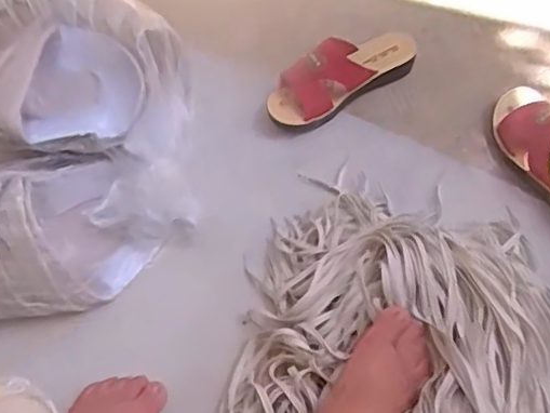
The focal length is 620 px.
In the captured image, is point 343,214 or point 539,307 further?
point 343,214

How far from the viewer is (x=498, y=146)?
2.648ft

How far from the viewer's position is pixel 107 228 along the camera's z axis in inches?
29.40

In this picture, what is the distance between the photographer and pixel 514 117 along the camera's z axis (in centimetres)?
79.9

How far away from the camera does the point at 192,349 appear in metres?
0.713

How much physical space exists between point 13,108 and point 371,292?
43.8 cm

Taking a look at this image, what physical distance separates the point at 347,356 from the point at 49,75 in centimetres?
48.6

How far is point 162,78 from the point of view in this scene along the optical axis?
758 millimetres

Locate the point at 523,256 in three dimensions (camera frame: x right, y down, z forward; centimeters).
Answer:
(29.0, 5.9, 72.0)

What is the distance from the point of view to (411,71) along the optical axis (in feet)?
2.833

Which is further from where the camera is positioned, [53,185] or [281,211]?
[281,211]

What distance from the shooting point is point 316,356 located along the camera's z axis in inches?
25.02

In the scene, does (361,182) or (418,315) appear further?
(361,182)

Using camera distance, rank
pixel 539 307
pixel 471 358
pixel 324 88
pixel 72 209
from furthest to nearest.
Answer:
pixel 324 88 > pixel 72 209 > pixel 539 307 > pixel 471 358

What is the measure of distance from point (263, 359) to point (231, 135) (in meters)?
0.319

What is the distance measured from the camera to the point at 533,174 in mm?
780

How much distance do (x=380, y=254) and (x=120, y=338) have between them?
1.041 ft

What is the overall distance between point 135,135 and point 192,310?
0.220 m

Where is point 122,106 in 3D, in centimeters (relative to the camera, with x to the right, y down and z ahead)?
(-17.5, -11.5, 70.7)

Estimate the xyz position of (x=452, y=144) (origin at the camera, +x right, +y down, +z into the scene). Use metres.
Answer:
(0.236, -0.083, 0.823)

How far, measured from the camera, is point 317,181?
0.807 metres

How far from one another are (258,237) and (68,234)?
9.07 inches

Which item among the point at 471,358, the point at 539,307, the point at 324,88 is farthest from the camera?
the point at 324,88
